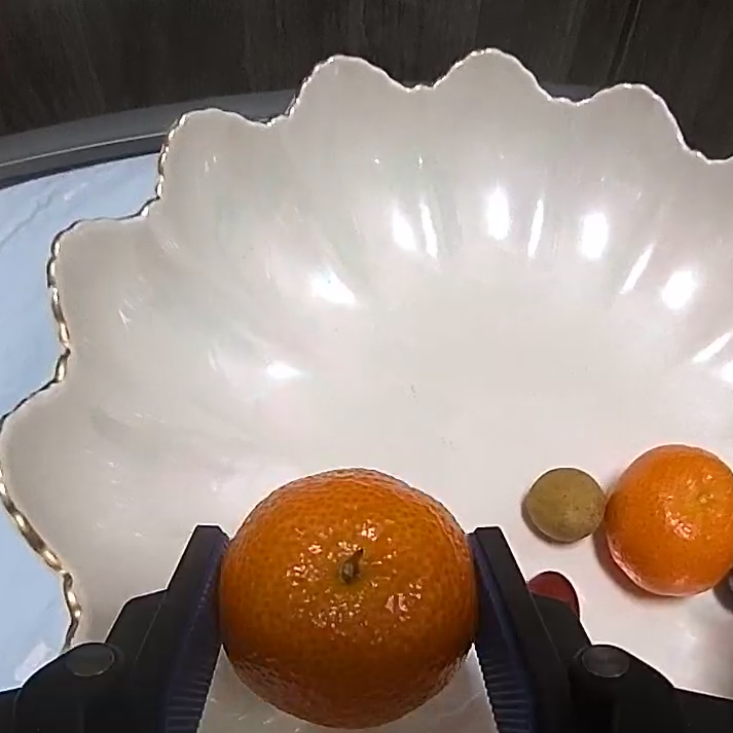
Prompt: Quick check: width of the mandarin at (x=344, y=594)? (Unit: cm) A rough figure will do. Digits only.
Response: 4

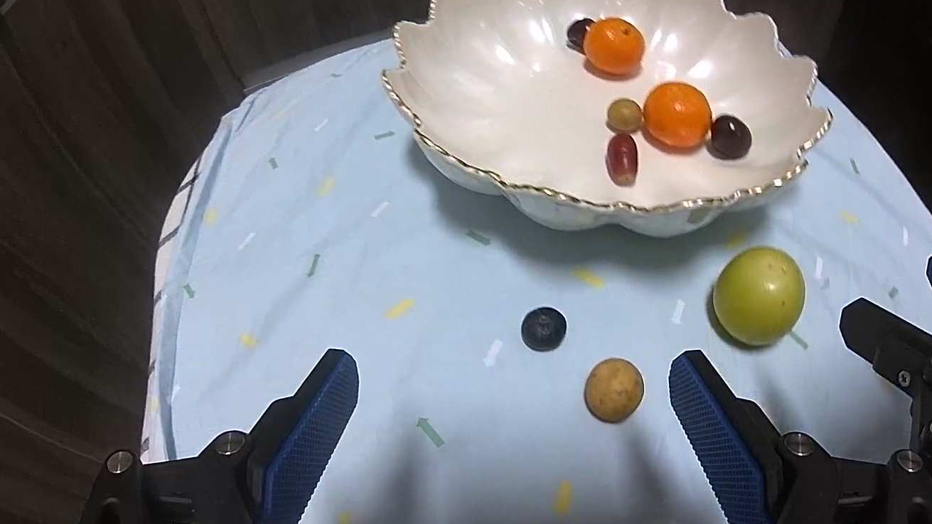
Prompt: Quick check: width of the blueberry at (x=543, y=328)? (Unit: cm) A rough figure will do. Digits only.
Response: 2

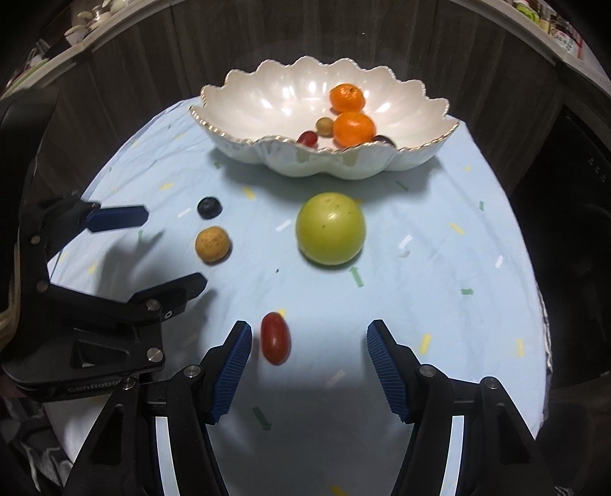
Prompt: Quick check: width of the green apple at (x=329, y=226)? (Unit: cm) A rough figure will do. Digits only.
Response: 4

